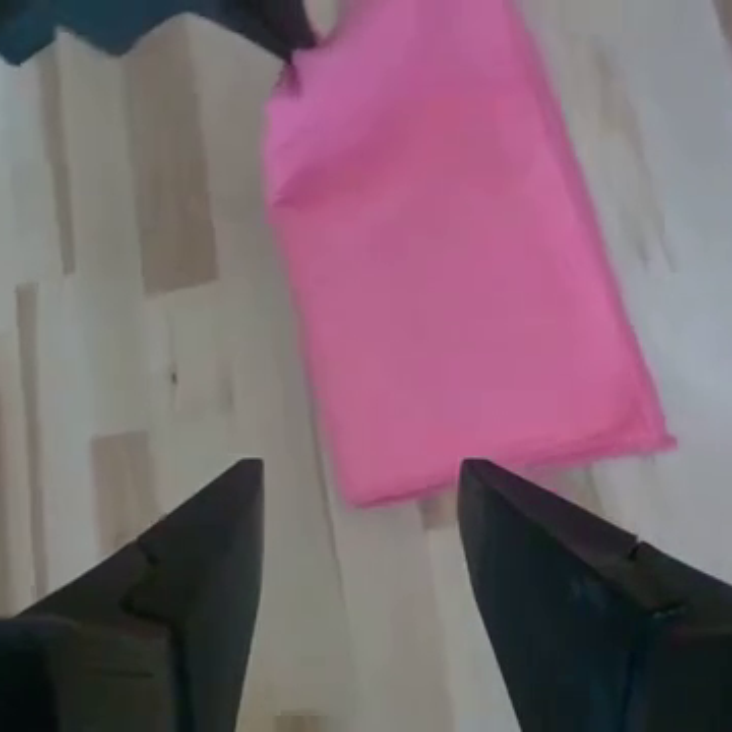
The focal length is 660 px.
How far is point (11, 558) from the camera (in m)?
0.38
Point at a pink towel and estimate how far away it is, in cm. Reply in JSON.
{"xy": [474, 362], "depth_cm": 31.3}
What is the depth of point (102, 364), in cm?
37.7
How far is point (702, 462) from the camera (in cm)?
28.1
